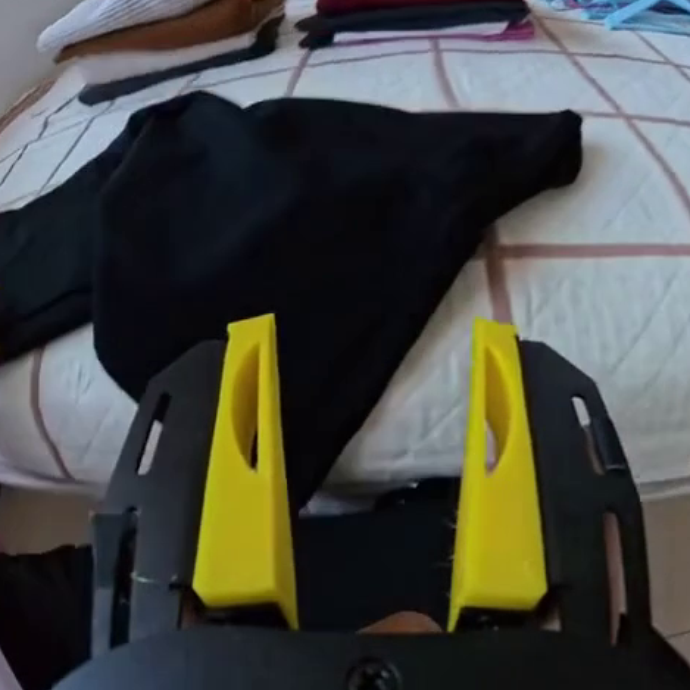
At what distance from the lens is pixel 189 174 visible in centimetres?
35.1

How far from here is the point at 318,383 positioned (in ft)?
0.819

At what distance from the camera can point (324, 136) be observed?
33.9cm

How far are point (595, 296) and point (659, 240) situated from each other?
0.091 metres

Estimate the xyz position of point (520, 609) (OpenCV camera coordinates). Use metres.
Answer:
(0.028, 0.043, 0.055)

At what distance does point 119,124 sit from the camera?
1.787ft

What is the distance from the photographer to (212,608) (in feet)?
0.189

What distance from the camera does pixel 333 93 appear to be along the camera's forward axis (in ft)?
1.480

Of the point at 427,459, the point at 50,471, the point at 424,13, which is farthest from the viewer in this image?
the point at 424,13

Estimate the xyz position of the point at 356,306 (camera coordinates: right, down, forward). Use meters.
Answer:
(0.007, -0.025, 0.265)

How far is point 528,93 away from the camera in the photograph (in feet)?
1.287

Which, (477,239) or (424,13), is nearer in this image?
(477,239)

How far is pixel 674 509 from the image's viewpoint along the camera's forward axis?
0.634m

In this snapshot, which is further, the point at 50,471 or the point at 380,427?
the point at 50,471

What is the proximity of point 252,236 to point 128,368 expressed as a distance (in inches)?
5.30

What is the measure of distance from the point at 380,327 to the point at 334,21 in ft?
1.753

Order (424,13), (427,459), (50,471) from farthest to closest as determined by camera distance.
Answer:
(424,13) > (50,471) > (427,459)

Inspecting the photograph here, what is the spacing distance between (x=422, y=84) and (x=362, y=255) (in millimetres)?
300

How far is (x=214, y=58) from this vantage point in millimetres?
568

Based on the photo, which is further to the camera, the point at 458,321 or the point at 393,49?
the point at 393,49

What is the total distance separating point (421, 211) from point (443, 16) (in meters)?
0.418

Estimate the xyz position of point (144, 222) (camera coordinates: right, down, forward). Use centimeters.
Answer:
(-17.5, -10.7, 33.3)

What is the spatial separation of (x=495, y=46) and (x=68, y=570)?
771mm
